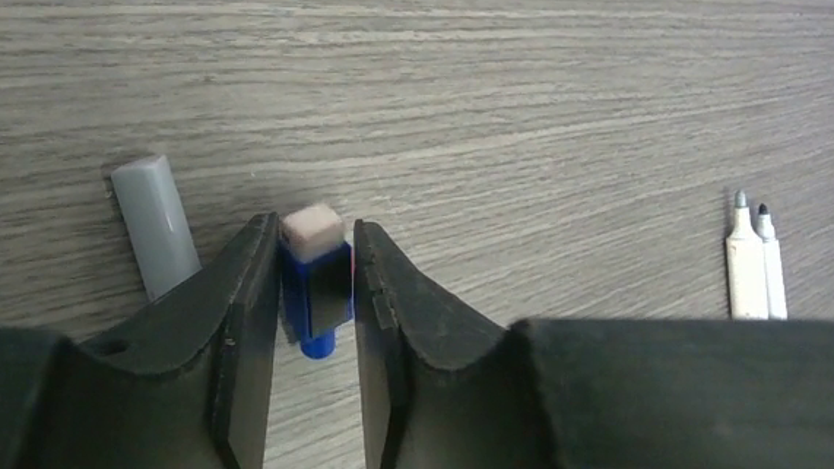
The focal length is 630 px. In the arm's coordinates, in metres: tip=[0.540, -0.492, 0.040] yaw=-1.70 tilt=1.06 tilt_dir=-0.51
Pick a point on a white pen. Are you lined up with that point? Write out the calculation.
White pen: pixel (769, 254)
Spot straight below the gripper: (313, 235)
Offset right in the picture ≈ 0.239 m
Offset up in the picture ≈ -0.014 m
Picture right, in the arm's axes = (cos(yaw), sin(yaw)) = (cos(-1.70), sin(-1.70)) = (-0.129, -0.992)
Picture up, in the arm's axes = (-sin(yaw), cos(yaw)) = (0.992, -0.129)
Move = offset right · picture right + offset up · picture up = 0.239 · (-0.129, -0.992) + (-0.014) · (0.992, -0.129) = (-0.045, -0.235) m
New position = tip + move = (0.540, -0.492) + (-0.045, -0.235) = (0.495, -0.727) m
Distance to move = √((-0.045)² + (-0.235)²) = 0.239 m
Lined up (within 0.02 m)? 0.239 ≥ 0.02, so no
